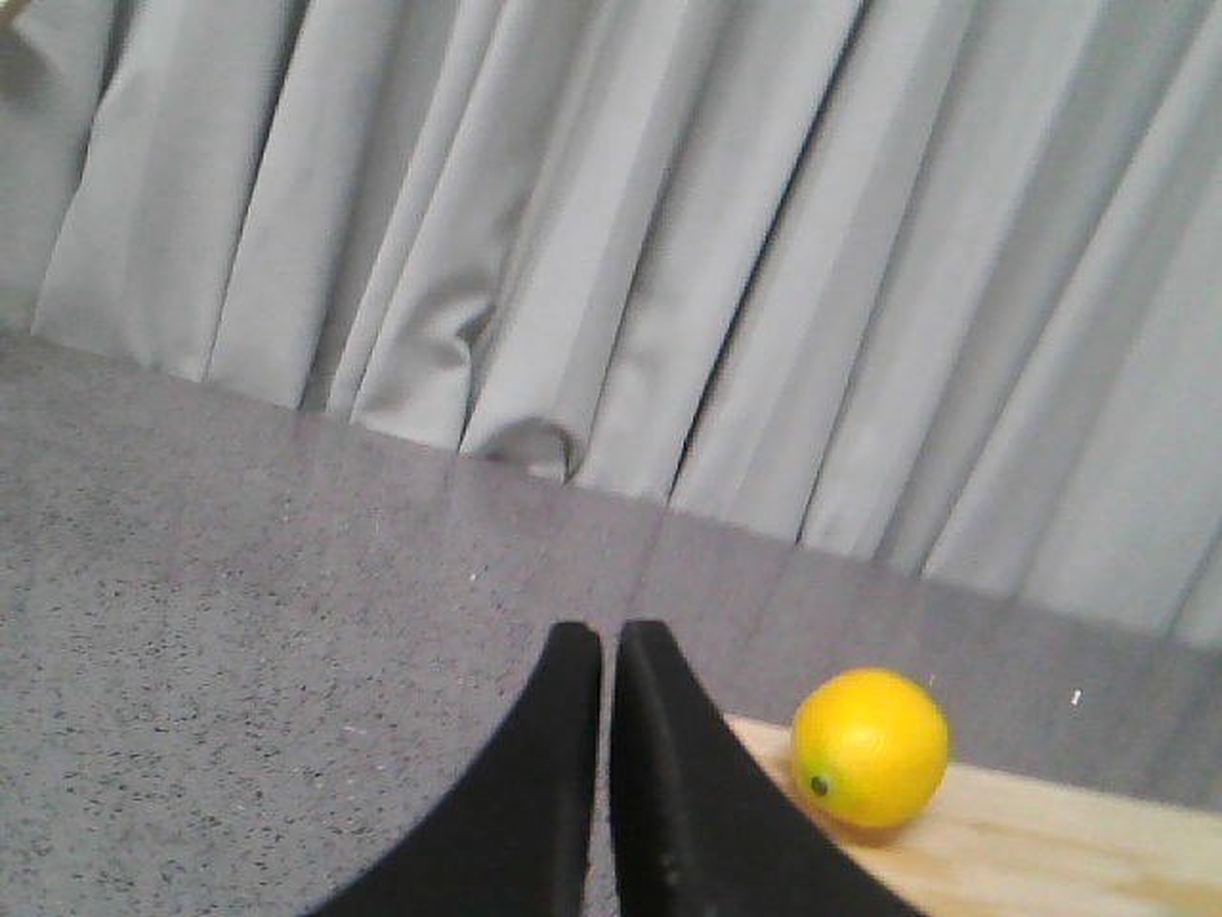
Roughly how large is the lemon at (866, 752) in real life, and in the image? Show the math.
Real size ≈ 7.3 cm
Endpoints: (834, 817), (904, 677)
Apparent size = √((904 − 834)² + (817 − 677)²) = 157 px
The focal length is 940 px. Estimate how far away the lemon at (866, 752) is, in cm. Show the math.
Distance = focal length × real size ÷ apparent size = 940 × 7.3 ÷ 157 = 43.7 cm
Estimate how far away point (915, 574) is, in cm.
84.4
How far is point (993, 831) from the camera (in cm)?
47.3
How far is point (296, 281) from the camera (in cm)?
71.8
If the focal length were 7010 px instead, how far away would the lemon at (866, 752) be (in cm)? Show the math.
Distance = focal length × real size ÷ apparent size = 7010 × 7.3 ÷ 157 = 325.9 cm
